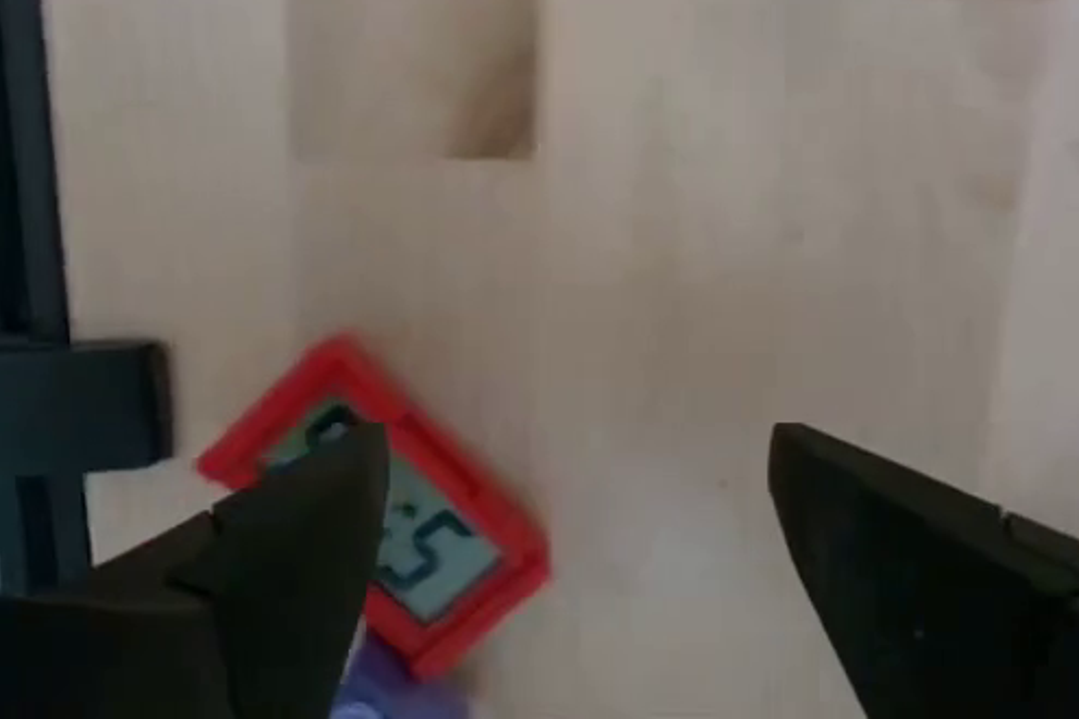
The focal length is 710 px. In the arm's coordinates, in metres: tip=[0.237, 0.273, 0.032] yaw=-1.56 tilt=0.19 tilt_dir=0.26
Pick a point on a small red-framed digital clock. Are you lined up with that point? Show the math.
Small red-framed digital clock: pixel (465, 547)
Where the gripper would land: (570, 389)
Gap right in the picture ≈ -0.021 m
Gap up in the picture ≈ -0.033 m
Picture right, in the arm's axes = (cos(yaw), sin(yaw)) = (cos(-1.56), sin(-1.56)) = (0.011, -1.000)
Picture up, in the arm's axes = (-sin(yaw), cos(yaw)) = (1.000, 0.011)
Move = gap right × picture right + gap up × picture up = -0.021 × (0.011, -1.000) + (-0.033) × (1.000, 0.011) = (-0.033, 0.021) m
New position = tip + move = (0.237, 0.273) + (-0.033, 0.021) = (0.204, 0.294) m
Length of the move = √((-0.033)² + 0.021²) = 0.039 m
Lined up (within 0.02 m)? 0.039 ≥ 0.02, so no
